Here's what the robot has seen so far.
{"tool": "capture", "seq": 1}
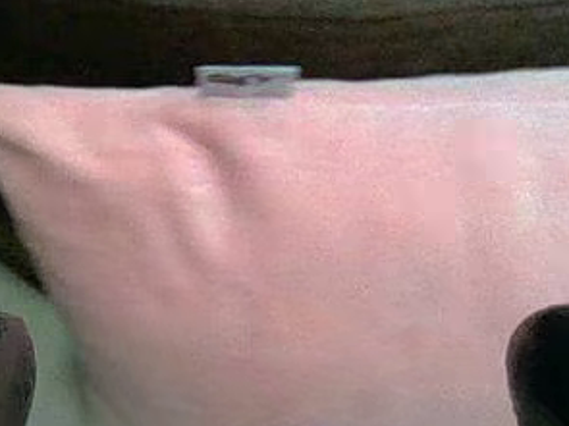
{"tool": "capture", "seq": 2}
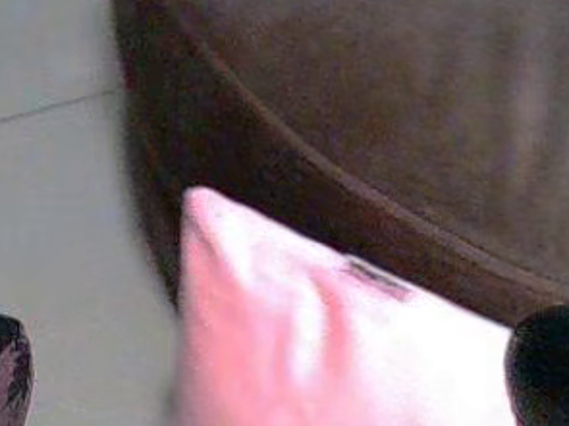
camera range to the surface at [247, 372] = 32.5 centimetres
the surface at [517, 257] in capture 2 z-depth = 32.9 centimetres
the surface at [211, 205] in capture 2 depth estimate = 34.4 centimetres
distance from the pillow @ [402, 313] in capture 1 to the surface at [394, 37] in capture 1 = 9.2 centimetres
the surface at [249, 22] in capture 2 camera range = 39.1 centimetres
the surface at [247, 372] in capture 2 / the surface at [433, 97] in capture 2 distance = 14.3 centimetres
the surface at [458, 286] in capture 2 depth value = 34.2 centimetres
